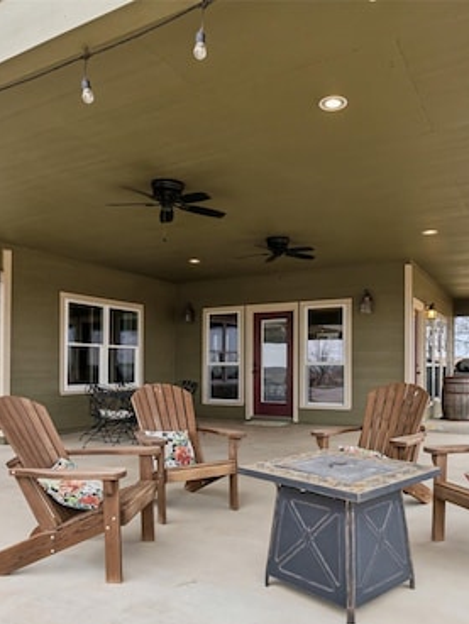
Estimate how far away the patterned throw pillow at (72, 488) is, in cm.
268.4
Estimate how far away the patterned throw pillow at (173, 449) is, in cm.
386.7
